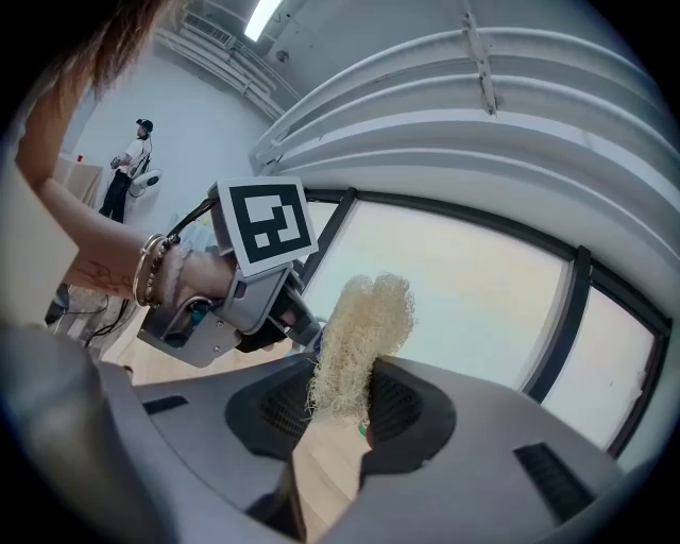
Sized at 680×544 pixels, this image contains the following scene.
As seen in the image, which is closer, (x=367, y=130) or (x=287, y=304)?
(x=287, y=304)

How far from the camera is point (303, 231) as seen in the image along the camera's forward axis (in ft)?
0.398

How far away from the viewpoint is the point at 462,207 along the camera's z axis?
2.526 ft

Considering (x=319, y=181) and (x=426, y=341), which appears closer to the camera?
(x=426, y=341)

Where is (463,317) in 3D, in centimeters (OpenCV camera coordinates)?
(61.2, 21.4, 67.4)

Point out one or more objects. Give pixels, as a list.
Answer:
- person [133,148]
- loofah [358,339]

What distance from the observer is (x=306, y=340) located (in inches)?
6.12

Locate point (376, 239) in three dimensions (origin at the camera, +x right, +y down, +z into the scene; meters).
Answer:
(0.258, -0.254, 1.139)

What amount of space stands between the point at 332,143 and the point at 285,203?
4.793 ft

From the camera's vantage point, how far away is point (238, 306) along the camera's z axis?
9.2 cm

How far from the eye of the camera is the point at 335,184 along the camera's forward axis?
4.805ft

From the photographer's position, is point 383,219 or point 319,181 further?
point 319,181

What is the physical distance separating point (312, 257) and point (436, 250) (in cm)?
95.2

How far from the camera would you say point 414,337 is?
30.92 inches

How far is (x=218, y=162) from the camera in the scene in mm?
1723

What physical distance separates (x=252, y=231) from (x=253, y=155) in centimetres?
299.7

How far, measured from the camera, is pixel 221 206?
0.079 m

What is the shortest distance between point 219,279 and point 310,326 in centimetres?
9.5
